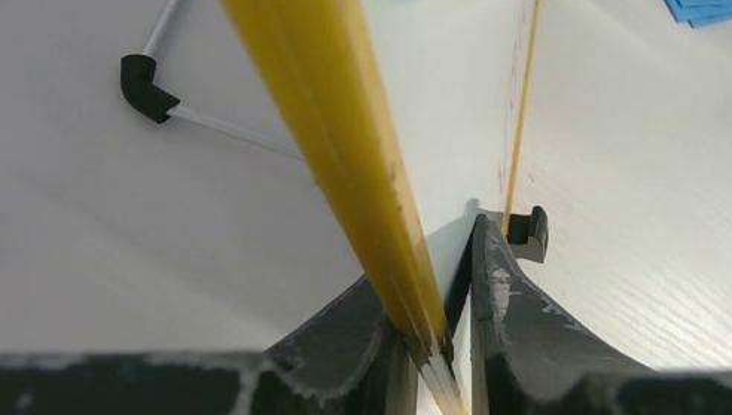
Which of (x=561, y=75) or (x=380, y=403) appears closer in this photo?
(x=380, y=403)

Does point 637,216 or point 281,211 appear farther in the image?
point 637,216

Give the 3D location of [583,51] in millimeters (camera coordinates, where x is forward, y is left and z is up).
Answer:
(339, -121, 87)

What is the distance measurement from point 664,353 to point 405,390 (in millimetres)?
247

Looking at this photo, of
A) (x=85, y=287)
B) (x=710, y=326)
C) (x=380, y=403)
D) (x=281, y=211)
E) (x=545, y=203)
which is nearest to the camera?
(x=380, y=403)

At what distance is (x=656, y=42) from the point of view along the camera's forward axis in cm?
37.1

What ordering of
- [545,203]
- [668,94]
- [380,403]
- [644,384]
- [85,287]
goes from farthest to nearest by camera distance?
[668,94], [545,203], [85,287], [380,403], [644,384]

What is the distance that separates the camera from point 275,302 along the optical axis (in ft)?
0.759

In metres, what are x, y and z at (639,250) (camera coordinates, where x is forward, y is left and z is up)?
(0.310, -0.137, -0.022)

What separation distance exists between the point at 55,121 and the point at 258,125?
2.59 inches

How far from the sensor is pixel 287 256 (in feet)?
0.780

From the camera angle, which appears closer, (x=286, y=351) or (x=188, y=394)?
(x=188, y=394)

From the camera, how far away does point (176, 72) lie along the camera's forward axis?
24.2 centimetres

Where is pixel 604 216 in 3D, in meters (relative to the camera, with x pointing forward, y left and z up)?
(0.308, -0.119, -0.005)

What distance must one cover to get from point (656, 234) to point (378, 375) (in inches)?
11.42

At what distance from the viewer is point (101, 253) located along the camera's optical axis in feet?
0.703

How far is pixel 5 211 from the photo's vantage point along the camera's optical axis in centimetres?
20.7

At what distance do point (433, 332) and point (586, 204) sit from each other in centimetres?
22.8

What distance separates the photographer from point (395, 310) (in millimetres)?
89

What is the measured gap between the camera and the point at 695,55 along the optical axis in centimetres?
38.5

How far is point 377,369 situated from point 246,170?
177 millimetres

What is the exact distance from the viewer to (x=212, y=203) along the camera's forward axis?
23.3cm

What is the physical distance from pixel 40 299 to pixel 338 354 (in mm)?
156
